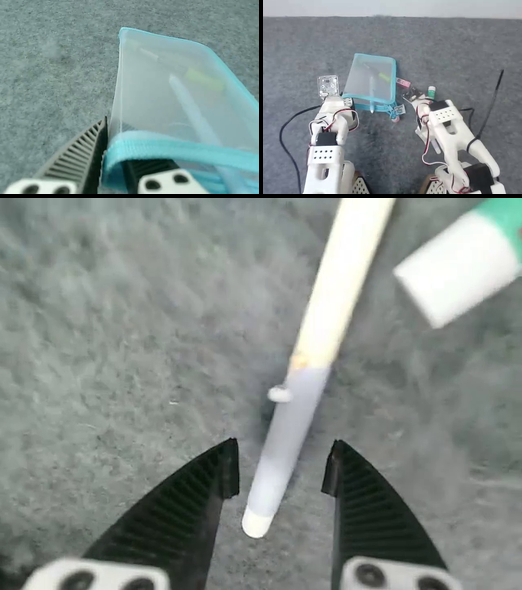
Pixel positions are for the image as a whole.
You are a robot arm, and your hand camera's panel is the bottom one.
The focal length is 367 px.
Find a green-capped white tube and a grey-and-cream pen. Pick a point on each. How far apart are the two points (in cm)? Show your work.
Green-capped white tube: pixel (457, 266), depth: about 8.7 cm
Grey-and-cream pen: pixel (298, 403), depth: about 11.5 cm
Gap across the image: about 4.8 cm
Depth gap = 11.5 - 8.7 = 2.8 cm
Total distance = sqrt(gap across the image^2 + depth gap^2) = sqrt(4.8^2 + 2.8^2) = 5.6 cm
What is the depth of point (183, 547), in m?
0.084
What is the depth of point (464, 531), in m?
0.148
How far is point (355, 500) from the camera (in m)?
0.099
